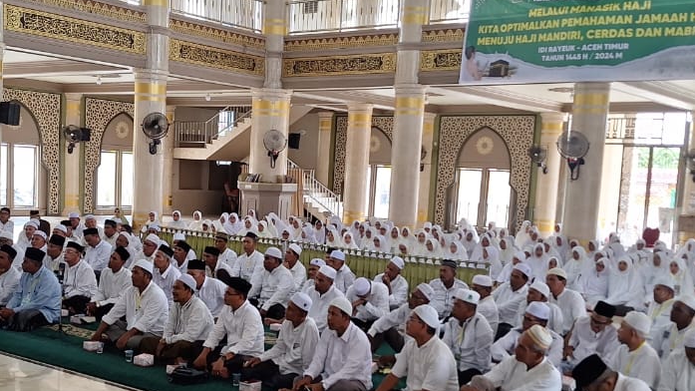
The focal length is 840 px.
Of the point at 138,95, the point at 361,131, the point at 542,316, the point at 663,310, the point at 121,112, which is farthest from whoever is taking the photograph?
the point at 121,112

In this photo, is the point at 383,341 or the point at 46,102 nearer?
the point at 383,341

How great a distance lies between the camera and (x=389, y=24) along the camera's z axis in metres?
13.8

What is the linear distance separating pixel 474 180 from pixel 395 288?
11761mm

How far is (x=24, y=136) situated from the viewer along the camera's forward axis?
1780cm

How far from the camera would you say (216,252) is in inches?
326

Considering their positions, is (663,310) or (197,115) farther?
(197,115)

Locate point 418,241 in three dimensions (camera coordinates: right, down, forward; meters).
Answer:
(1.03, 0.69, 12.37)

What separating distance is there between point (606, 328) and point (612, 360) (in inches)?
9.0

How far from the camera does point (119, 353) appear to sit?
6729 millimetres

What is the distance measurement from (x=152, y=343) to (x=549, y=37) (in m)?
7.06

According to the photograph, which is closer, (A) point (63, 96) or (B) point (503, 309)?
(B) point (503, 309)

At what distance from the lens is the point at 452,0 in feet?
53.5

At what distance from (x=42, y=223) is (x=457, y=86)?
6.41 meters

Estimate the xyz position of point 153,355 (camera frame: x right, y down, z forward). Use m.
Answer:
(-1.53, 1.26, 6.47)

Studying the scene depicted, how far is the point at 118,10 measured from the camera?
12067mm

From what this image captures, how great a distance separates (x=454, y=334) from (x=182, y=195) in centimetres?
1548

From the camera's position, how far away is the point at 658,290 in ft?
22.2

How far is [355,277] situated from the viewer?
29.1 feet

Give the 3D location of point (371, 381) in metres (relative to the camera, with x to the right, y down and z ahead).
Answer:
(0.17, 1.31, 5.85)

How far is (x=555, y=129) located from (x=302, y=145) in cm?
671

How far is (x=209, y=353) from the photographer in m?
6.19

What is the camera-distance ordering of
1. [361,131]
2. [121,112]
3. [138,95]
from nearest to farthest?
[138,95] → [361,131] → [121,112]
